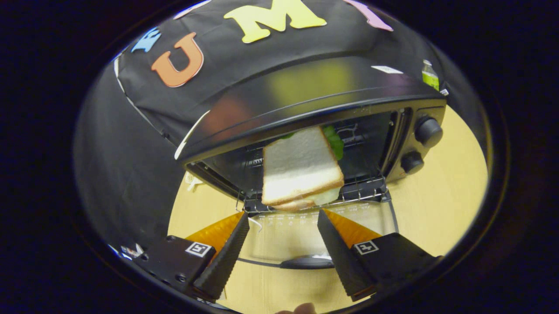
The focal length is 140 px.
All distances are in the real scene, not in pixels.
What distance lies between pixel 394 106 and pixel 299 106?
8.0 centimetres

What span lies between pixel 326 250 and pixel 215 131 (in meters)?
0.251

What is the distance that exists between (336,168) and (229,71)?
57.1cm

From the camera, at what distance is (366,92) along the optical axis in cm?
9.0

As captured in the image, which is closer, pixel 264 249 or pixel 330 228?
pixel 330 228

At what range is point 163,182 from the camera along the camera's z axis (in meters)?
0.652

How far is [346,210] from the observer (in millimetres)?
214

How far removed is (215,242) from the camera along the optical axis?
3.17 inches

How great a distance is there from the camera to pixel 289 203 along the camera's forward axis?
6.56 inches

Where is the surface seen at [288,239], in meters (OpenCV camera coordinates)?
(0.009, 0.154, 0.219)

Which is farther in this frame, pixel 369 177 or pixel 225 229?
pixel 369 177

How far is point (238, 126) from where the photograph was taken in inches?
4.98

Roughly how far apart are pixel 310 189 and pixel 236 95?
219 mm

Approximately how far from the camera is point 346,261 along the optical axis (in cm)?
6.1

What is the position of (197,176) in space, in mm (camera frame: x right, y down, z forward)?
(-121, 22, 177)

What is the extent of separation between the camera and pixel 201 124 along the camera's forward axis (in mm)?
196

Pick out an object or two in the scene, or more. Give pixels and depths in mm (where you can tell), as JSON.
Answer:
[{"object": "light wooden table", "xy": [440, 209]}, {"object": "black toaster oven", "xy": [305, 100], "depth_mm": 110}, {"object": "wire rack", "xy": [362, 191]}, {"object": "green-labelled bottle", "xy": [429, 75]}]

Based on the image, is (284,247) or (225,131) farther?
(284,247)
